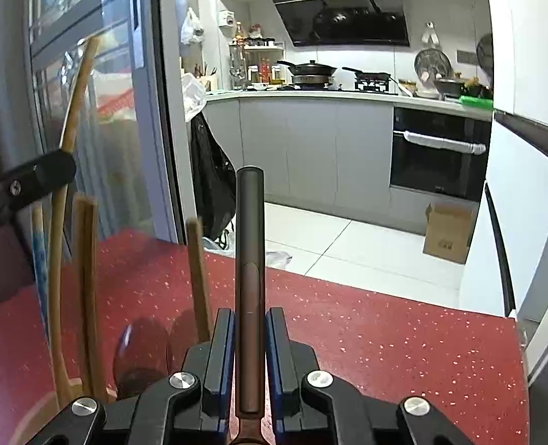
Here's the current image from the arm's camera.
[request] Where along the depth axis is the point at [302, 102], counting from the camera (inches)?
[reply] 73.5
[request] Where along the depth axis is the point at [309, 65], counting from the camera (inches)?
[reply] 75.6
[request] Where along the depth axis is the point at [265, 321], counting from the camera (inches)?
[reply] 4.5
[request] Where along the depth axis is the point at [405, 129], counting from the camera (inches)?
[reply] 62.9
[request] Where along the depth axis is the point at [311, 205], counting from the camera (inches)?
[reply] 83.5
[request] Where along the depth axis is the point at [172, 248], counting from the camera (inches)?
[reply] 22.8
